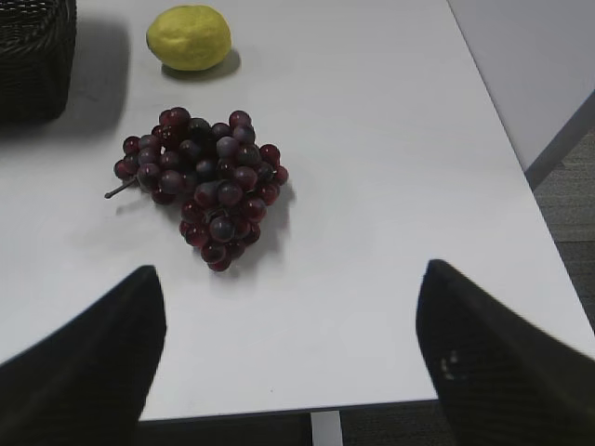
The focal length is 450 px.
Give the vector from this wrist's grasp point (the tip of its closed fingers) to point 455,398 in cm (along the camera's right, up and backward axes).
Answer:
(3.5, -1.7, 2.0)

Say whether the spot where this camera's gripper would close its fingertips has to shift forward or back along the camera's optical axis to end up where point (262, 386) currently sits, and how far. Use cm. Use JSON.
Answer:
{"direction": "forward", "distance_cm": 17.7}

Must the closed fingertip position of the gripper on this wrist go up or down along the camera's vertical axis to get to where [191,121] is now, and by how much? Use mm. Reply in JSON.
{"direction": "up", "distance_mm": 94}

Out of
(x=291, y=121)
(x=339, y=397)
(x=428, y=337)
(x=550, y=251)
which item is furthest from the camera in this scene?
(x=291, y=121)

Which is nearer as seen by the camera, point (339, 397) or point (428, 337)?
point (428, 337)

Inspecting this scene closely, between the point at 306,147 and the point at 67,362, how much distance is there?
1.190 feet

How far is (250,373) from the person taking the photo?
30.3 cm

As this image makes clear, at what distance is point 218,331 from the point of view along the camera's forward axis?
0.32m

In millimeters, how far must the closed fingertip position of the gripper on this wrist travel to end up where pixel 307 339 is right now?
208

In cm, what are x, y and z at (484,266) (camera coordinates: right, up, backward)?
(14.4, -4.7, -35.7)

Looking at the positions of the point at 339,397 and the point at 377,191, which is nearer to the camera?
the point at 339,397

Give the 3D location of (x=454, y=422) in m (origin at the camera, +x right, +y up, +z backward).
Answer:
(0.034, -0.048, -0.102)

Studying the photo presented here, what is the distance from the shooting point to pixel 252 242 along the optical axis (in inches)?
13.46

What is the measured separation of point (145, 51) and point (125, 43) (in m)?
0.03

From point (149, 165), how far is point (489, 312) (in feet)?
0.97

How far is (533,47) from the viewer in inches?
16.24

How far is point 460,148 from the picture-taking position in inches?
17.03

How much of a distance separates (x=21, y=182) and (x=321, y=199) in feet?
0.84

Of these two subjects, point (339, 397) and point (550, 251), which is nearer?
point (339, 397)

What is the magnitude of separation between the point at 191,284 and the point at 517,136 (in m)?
0.33

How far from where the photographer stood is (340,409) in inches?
11.62

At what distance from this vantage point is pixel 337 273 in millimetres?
349

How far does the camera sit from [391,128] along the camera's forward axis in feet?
1.46

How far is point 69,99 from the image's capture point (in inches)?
17.89

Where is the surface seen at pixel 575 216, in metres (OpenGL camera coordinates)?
(0.799, -0.029, -1.331)

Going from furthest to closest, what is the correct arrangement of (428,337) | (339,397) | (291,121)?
(291,121)
(339,397)
(428,337)

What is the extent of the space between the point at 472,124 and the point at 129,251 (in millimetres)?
338
